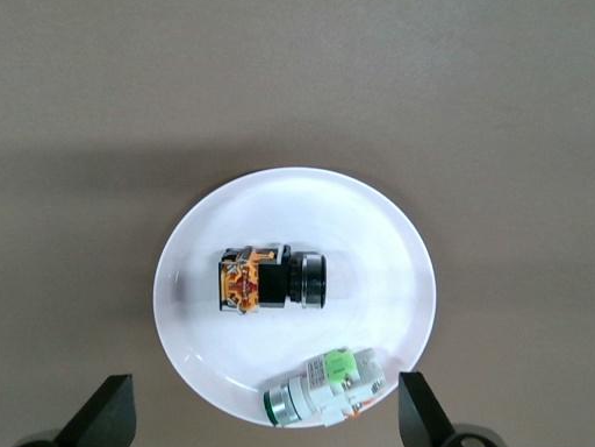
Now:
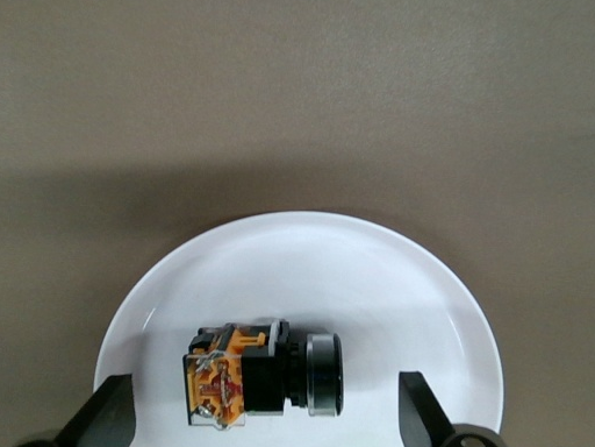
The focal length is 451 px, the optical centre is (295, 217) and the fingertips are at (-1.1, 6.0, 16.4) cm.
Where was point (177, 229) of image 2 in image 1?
[210, 179]
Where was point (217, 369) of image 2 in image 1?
[241, 272]
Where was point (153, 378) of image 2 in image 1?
[193, 284]
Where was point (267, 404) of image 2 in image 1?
[274, 298]
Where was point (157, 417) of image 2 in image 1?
[195, 310]
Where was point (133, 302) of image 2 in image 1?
[183, 226]
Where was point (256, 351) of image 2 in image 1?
[268, 261]
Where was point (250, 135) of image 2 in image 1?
[257, 112]
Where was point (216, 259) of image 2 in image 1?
[240, 199]
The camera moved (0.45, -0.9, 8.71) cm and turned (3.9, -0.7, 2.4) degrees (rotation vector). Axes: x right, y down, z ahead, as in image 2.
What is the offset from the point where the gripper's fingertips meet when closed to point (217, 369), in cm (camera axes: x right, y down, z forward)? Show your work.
Same point in image 1: (241, 272)
Lens distortion: small
Without the rotation = (241, 272) rotated by (-3.9, 0.7, -2.4) degrees = (249, 305)
Shift in y = 305 - 369 = -64 px
Pixels from centre = 305 - 217 = 88 px
Depth = (focal length * move down - pixels from centre * move ahead) / shift = (451 * (-0.9) - 88 * 8.71) / (-64) = (-405.9 - 766.48) / (-64) = -1172.38 / (-64) = 18.3 cm
Right of the camera = (x - centre x) * depth / focal length = (217 - 295) * 18.3 / 451 = -3.2 cm
Down from the camera = (y - centre y) * depth / focal length = (369 - 217) * 18.3 / 451 = 6.2 cm
From the fingertips = (right, down, depth) - fingertips = (-3.2, 6.2, 18.3) - (-1.1, 6.0, 16.4) = (-2.1, 0.2, 1.9) cm
Between the fingers? no
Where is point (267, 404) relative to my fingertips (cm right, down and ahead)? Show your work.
Same point in image 1: (274, 298)
Lens distortion: small
Without the rotation = (274, 298) rotated by (-3.9, 0.7, -2.4) degrees = (283, 331)
Shift in y = 331 - 404 = -73 px
Pixels from centre = 331 - 217 = 114 px
Depth = (focal length * move down - pixels from centre * move ahead) / shift = (451 * (-0.9) - 114 * 8.71) / (-73) = (-405.9 - 992.94) / (-73) = -1398.84 / (-73) = 19.2 cm
Right of the camera = (x - centre x) * depth / focal length = (267 - 295) * 19.2 / 451 = -1.2 cm
Down from the camera = (y - centre y) * depth / focal length = (404 - 217) * 19.2 / 451 = 8.0 cm
From the fingertips = (right, down, depth) - fingertips = (-1.2, 8.0, 19.2) - (-1.1, 6.0, 16.4) = (-0.1, 2.0, 2.8) cm
Between the fingers? no
